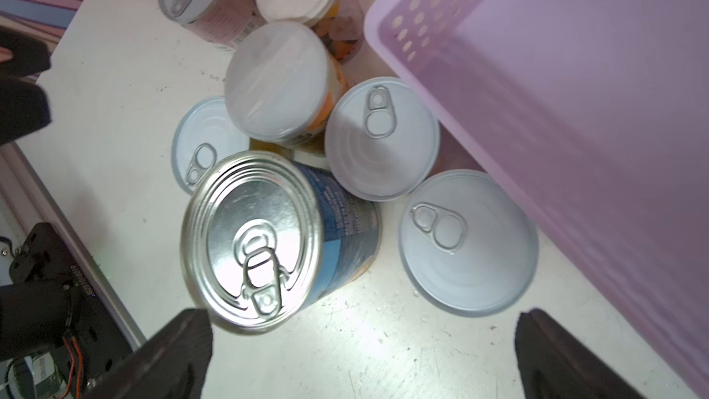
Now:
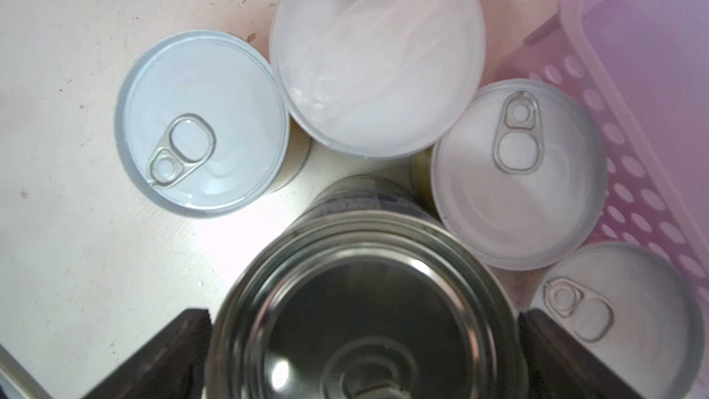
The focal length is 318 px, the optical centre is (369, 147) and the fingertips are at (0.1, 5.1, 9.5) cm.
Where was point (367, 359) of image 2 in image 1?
[253, 232]
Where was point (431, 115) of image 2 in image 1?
[302, 107]
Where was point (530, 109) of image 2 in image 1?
[384, 96]
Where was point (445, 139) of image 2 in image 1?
[333, 125]
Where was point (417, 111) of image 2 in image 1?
[293, 106]
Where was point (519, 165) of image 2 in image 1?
[380, 132]
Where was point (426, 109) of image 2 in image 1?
[298, 104]
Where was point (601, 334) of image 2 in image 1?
[458, 243]
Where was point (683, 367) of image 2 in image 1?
[528, 255]
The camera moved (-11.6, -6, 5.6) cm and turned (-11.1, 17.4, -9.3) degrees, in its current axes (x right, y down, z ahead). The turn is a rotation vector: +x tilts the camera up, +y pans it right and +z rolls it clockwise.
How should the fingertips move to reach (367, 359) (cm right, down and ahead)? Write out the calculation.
Same point in image 1: (253, 232)
Lens distortion: small
Without the rotation = (253, 232) rotated by (11.1, -17.4, 9.3) degrees = (122, 147)
Shift in x = 122 - 367 = -245 px
Pixels from centre = 122 - 369 = -247 px
Depth = (focal length * move right - pixels from centre * move ahead) / shift = (318 * (-11.6) - (-247) * 5.6) / (-245) = (-3688.8 - (-1383.2)) / (-245) = -2305.6 / (-245) = 9.4 cm
Right of the camera: about 0.0 cm
Down from the camera: about 5.9 cm
From the fingertips = (right, down, depth) - fingertips = (0.0, 5.9, 9.4) - (0.1, 5.1, 9.5) = (-0.1, 0.8, -0.1) cm
Between the fingers? yes
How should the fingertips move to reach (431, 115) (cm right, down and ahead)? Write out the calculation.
Same point in image 1: (302, 107)
Lens distortion: small
Without the rotation = (302, 107) rotated by (11.1, -17.4, 9.3) degrees = (199, 11)
Shift in x = 199 - 431 = -232 px
Pixels from centre = 199 - 369 = -170 px
Depth = (focal length * move right - pixels from centre * move ahead) / shift = (318 * (-11.6) - (-170) * 5.6) / (-232) = (-3688.8 - (-952)) / (-232) = -2736.8 / (-232) = 11.8 cm
Right of the camera = (x - centre x) * depth / focal length = (431 - 369) * 11.8 / 318 = 2.3 cm
Down from the camera = (y - centre y) * depth / focal length = (115 - 147) * 11.8 / 318 = -1.2 cm
From the fingertips = (right, down, depth) - fingertips = (2.3, -1.2, 11.8) - (0.1, 5.1, 9.5) = (2.2, -6.3, 2.3) cm
Between the fingers? no
